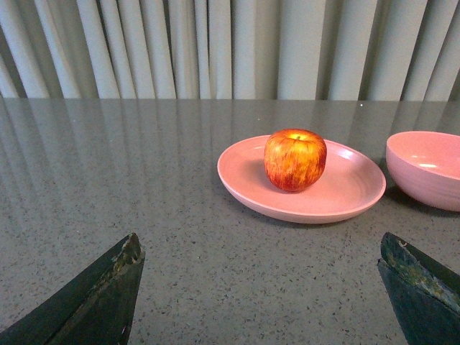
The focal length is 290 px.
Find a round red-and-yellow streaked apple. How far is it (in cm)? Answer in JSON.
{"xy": [296, 152], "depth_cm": 29.4}
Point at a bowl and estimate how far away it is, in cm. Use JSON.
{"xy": [422, 158], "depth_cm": 37.6}
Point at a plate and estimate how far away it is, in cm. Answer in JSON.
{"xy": [352, 183], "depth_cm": 34.5}
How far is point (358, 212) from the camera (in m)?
0.27
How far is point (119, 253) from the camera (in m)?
0.08
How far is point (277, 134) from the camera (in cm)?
32.6
